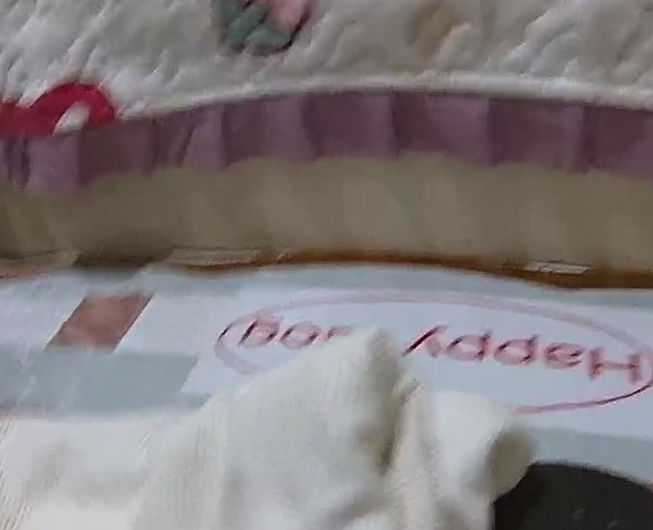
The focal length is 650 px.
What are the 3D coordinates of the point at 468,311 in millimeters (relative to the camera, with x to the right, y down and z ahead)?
(91, 28, 418)

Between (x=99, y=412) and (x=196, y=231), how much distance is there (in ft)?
0.61

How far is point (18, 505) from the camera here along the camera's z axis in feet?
0.85

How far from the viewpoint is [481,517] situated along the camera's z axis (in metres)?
0.23

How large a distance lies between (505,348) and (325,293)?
0.14m

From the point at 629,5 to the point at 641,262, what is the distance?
176mm

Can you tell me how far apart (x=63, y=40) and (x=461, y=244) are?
12.81 inches

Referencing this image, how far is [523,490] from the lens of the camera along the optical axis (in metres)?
0.29

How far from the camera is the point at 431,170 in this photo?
435 millimetres

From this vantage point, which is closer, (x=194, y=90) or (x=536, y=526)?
(x=536, y=526)

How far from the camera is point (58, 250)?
1.954 ft

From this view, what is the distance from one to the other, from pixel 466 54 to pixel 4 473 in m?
0.34

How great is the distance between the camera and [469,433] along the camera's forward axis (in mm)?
246

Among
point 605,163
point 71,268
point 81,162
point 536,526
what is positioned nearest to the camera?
point 536,526

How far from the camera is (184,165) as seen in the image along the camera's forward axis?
0.48 meters

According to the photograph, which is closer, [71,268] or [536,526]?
[536,526]

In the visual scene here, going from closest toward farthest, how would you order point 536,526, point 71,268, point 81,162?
point 536,526 → point 81,162 → point 71,268

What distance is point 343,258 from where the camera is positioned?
0.49 meters

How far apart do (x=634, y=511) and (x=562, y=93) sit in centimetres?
23.6

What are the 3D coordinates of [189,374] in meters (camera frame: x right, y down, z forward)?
(-0.088, 0.069, 0.413)

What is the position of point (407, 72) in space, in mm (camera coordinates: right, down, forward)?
(50, -121, 394)

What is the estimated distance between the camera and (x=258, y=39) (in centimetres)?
41.2

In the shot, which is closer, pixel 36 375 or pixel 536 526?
pixel 536 526
